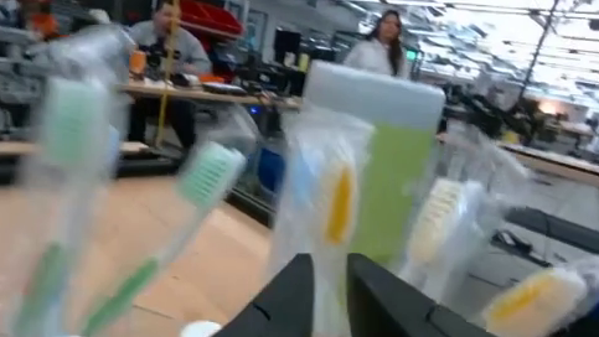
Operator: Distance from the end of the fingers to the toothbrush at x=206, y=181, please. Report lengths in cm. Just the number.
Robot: 7.9
